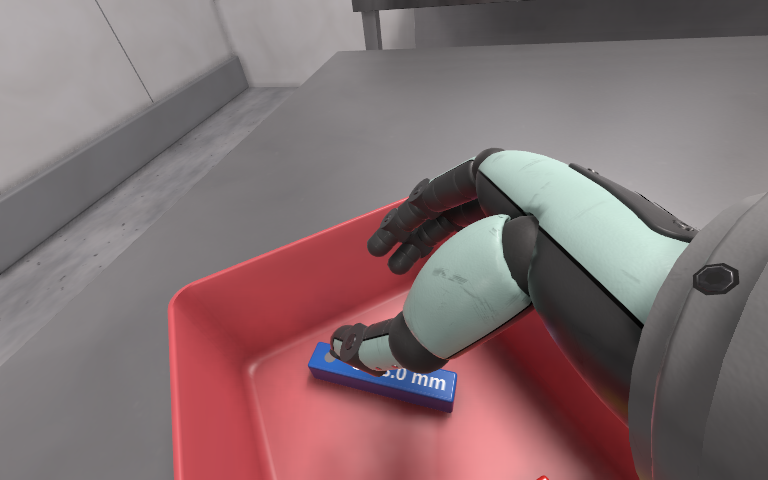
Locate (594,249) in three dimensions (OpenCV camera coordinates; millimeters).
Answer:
(36, 2, 60)

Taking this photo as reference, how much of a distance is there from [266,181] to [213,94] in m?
2.536

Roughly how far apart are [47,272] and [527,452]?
1.968 meters

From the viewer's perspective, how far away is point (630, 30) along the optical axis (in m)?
1.487

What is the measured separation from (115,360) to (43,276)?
168.0cm

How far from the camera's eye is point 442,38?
5.525 ft

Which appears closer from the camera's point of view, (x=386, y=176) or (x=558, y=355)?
(x=558, y=355)

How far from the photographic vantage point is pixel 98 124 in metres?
1.843

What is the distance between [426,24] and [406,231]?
1827 millimetres

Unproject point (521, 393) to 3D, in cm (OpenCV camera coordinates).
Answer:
(9.1, 10.1, 22.9)

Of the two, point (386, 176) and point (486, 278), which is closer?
point (486, 278)

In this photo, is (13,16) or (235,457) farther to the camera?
(13,16)

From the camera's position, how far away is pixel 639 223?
60 mm

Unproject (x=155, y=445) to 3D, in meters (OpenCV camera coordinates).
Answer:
(-0.153, 0.138, 0.233)

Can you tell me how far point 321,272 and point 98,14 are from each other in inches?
94.90

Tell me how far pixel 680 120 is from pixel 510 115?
8.49 inches

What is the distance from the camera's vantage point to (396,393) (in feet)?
0.740

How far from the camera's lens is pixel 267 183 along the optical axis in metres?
0.455

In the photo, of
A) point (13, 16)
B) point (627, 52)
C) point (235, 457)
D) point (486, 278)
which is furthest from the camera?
point (13, 16)

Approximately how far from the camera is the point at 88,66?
1769mm

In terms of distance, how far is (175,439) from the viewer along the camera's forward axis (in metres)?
0.148

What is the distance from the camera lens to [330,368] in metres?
0.234

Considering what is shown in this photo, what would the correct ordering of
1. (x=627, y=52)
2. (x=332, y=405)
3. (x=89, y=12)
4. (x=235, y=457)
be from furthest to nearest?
1. (x=89, y=12)
2. (x=627, y=52)
3. (x=332, y=405)
4. (x=235, y=457)
